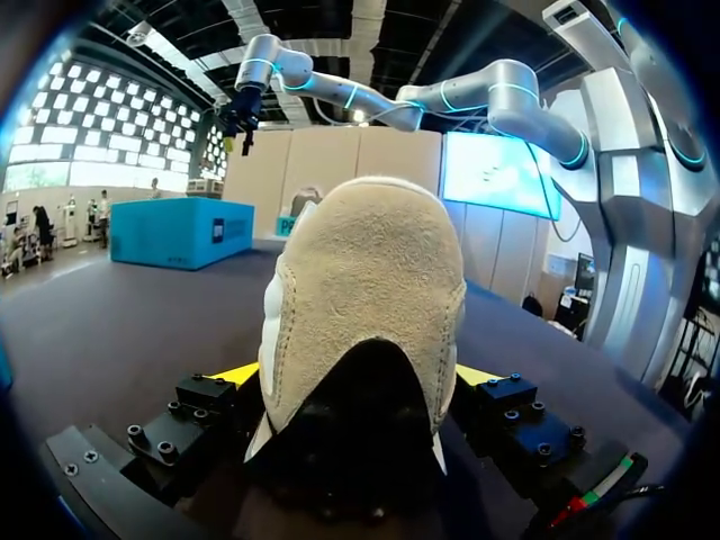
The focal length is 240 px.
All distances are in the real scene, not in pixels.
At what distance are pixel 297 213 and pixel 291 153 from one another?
0.906m

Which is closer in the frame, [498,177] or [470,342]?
[470,342]

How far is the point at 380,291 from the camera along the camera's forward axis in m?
0.053

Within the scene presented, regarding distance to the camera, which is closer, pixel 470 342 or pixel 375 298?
pixel 375 298

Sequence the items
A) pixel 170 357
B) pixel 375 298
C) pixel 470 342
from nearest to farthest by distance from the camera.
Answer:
pixel 375 298 < pixel 170 357 < pixel 470 342

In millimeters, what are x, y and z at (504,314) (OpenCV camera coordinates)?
(250, 67, 349)

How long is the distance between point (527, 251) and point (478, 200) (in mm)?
1082

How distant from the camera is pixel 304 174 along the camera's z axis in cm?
226.1

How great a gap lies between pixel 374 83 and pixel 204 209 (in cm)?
603.2

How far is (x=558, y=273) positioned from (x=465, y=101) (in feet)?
8.700

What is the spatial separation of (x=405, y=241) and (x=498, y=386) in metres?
0.066

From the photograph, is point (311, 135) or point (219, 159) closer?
point (311, 135)

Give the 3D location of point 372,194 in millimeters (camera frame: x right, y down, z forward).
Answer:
(3, -20, 55)

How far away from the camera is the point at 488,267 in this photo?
7.447ft

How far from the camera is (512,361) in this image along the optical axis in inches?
7.82

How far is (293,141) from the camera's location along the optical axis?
7.167 feet

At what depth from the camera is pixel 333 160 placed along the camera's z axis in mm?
2173

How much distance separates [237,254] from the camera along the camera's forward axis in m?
0.590

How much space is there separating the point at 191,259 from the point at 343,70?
5.738m

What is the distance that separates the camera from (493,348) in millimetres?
229

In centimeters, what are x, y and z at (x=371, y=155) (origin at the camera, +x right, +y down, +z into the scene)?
(12.8, -115.3, 209.5)

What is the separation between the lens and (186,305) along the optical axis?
0.234m

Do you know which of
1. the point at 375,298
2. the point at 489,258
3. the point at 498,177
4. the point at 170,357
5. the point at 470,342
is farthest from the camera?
the point at 489,258
